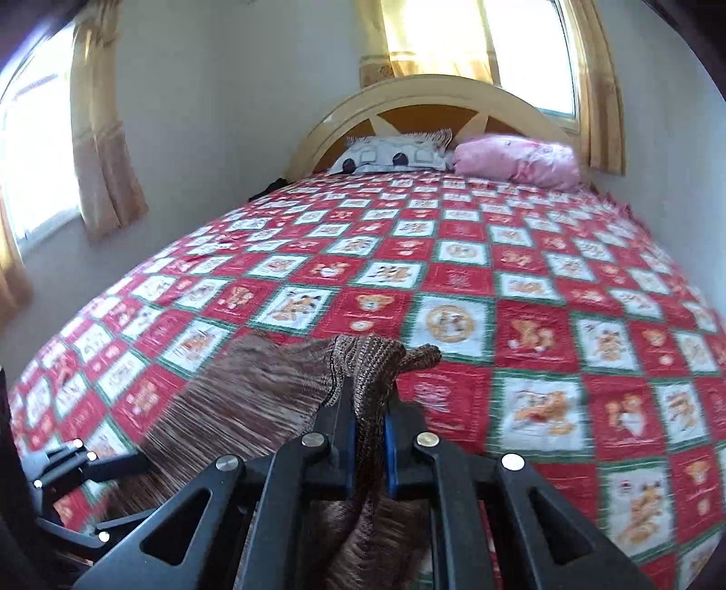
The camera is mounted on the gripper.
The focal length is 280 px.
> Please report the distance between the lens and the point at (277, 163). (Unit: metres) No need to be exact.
1.68 m
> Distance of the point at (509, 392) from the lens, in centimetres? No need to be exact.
20 cm
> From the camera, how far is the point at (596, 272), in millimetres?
332 mm
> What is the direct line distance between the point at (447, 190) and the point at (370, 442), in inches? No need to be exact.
34 in
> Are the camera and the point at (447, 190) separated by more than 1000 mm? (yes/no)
no
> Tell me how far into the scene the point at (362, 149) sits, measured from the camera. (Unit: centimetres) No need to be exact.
122 cm
